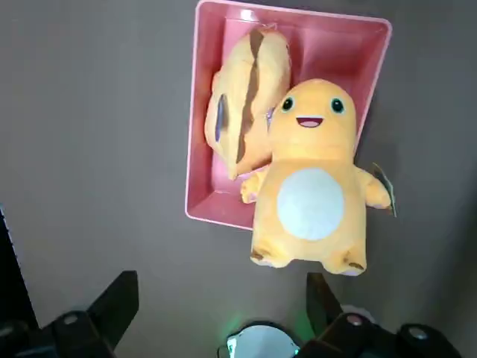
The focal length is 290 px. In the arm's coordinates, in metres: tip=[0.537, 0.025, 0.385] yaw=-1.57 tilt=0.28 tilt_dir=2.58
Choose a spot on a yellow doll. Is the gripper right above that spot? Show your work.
Yellow doll: at (311, 193)
Where the gripper would land: (266, 149)
Error right in the picture ≈ 0.060 m
Error up in the picture ≈ -0.028 m
Picture right, in the arm's axes = (cos(yaw), sin(yaw)) = (cos(-1.57), sin(-1.57)) = (0.001, -1.000)
Picture up, in the arm's axes = (-sin(yaw), cos(yaw)) = (1.000, 0.001)
Move = error right · picture right + error up · picture up = 0.060 · (0.001, -1.000) + (-0.028) · (1.000, 0.001) = (-0.028, -0.060) m
Target = tip + move = (0.537, 0.025) + (-0.028, -0.060) = (0.509, -0.035) m
Distance to move = √((-0.028)² + (-0.060)²) = 0.066 m
Lined up (within 0.02 m)? 0.066 ≥ 0.02, so no
